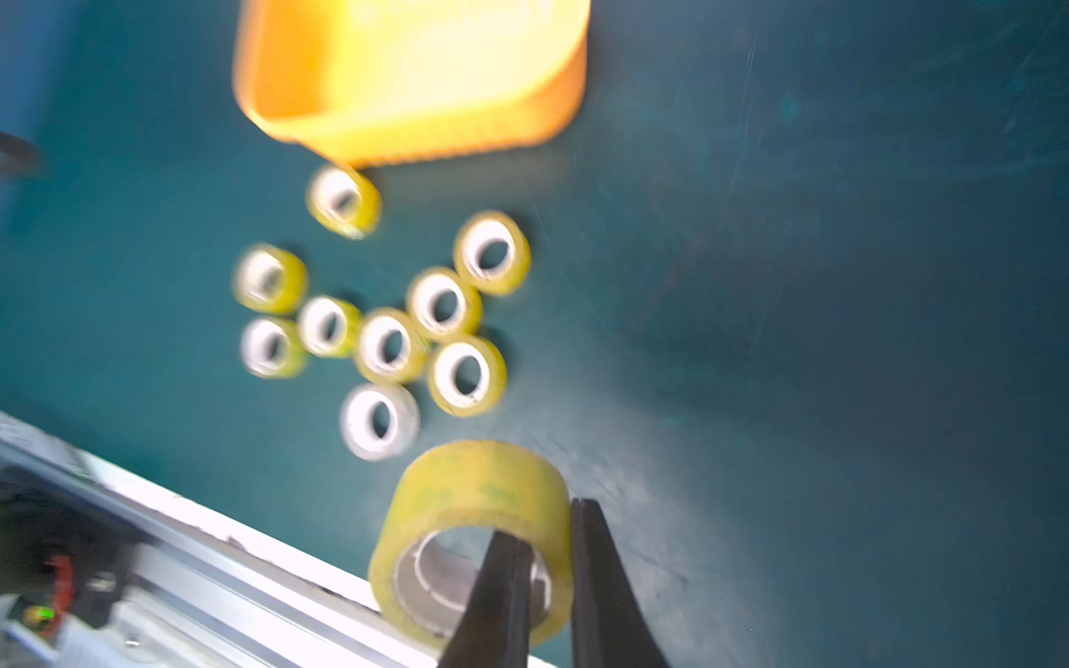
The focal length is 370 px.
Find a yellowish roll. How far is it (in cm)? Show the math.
Pixel: (491, 228)
Edges: (459, 232), (527, 273)
Span in pixels = sqrt((527 - 459)^2 + (273 - 232)^2) = 79 px
Actual span ≈ 5.6 cm
Depth = focal length * actual span / span in pixels = 370 * 5.6 / 79 = 26.2 cm
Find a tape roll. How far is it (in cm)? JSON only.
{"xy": [269, 274], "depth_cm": 31.0}
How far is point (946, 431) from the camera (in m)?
0.193
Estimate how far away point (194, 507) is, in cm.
30.0
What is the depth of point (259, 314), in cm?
31.6
